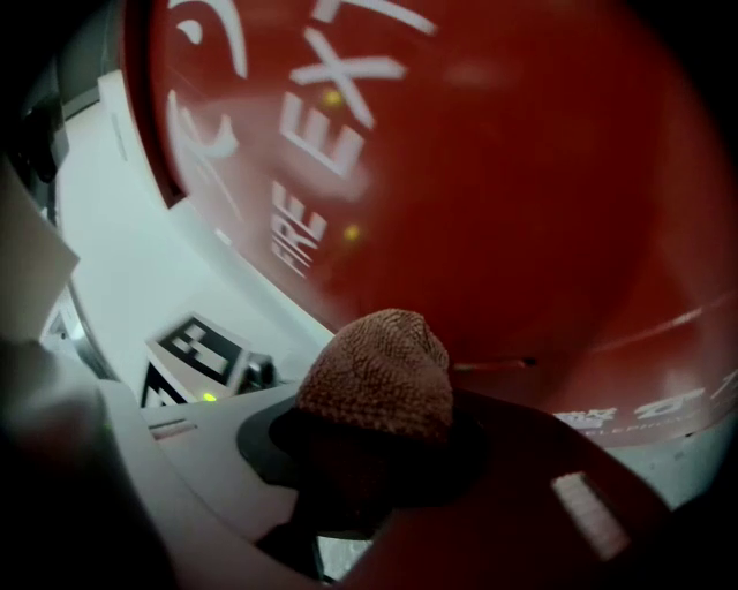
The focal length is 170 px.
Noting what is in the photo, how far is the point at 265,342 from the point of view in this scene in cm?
33.0

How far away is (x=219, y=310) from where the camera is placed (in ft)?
0.993

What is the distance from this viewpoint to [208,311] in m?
0.291

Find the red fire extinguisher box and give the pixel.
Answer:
[519, 173]

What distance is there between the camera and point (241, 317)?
1.055 feet

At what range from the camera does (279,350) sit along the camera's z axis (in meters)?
0.336

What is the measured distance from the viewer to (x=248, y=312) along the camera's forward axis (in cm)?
32.8

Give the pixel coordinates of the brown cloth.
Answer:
(381, 371)
